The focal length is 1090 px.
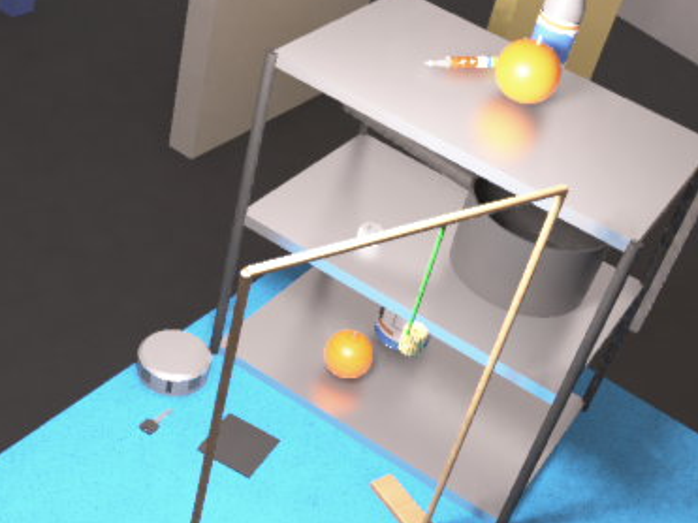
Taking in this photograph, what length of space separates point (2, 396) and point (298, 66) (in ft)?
4.153

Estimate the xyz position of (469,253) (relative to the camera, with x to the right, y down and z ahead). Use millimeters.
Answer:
(132, -9, 1187)

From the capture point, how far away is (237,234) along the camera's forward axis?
1.231 m

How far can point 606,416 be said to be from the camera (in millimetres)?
1413

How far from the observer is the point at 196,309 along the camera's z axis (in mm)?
2413

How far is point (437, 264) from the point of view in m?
1.224

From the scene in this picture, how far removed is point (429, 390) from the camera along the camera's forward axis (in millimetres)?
1358

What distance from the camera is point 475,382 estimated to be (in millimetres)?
1387

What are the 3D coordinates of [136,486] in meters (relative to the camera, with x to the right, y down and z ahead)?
(-0.226, 0.240, 1.165)

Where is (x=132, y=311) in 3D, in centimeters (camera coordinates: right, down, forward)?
(-46.5, 10.8, 236.4)

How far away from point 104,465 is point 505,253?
1.596 ft

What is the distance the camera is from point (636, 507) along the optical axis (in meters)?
1.297

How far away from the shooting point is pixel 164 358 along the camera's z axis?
1.273 metres

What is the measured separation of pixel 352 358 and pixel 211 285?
4.019 ft

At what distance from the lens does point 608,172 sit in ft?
3.478
